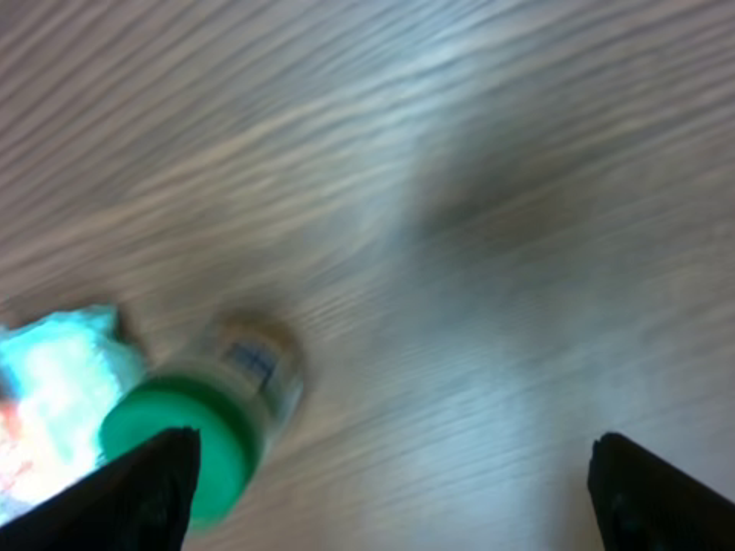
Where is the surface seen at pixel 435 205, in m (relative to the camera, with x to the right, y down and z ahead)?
(0.033, -0.034, 0.239)

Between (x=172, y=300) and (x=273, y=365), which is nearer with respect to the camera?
(x=273, y=365)

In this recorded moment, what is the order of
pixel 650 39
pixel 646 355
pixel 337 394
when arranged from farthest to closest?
1. pixel 337 394
2. pixel 646 355
3. pixel 650 39

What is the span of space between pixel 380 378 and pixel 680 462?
0.554ft

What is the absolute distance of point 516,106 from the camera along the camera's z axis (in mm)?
218

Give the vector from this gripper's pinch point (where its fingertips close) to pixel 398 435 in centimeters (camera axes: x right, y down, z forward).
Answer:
(1.3, 5.8, 19.1)

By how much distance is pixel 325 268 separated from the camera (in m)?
0.261

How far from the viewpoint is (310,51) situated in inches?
8.96

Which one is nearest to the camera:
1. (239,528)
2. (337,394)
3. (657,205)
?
(657,205)

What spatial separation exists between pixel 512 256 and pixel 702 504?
0.184 meters

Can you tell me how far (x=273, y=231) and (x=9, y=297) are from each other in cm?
17.5

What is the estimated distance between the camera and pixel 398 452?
289 millimetres

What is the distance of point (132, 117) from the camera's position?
0.835 feet

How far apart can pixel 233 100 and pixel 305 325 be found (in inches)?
4.73

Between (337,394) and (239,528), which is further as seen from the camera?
(239,528)

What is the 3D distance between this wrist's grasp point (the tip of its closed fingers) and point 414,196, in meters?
0.163

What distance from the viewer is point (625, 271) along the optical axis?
0.758ft

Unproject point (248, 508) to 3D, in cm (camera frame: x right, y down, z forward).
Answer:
(-7.7, 15.2, 32.6)

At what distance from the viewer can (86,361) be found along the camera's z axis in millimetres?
276

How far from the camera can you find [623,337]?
0.242 meters

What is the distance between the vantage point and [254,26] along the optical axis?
9.01 inches

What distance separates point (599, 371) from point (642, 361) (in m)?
0.021

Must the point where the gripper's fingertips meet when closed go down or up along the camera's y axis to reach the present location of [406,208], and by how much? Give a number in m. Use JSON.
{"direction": "up", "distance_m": 0.067}

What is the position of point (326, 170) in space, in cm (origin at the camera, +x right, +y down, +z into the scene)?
(-1.9, -5.1, 24.4)

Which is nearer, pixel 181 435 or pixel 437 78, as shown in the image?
pixel 181 435

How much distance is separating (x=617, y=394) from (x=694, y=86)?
0.152 metres

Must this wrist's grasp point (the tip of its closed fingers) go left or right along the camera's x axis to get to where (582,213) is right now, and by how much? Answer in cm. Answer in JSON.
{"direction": "right", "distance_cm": 9.5}
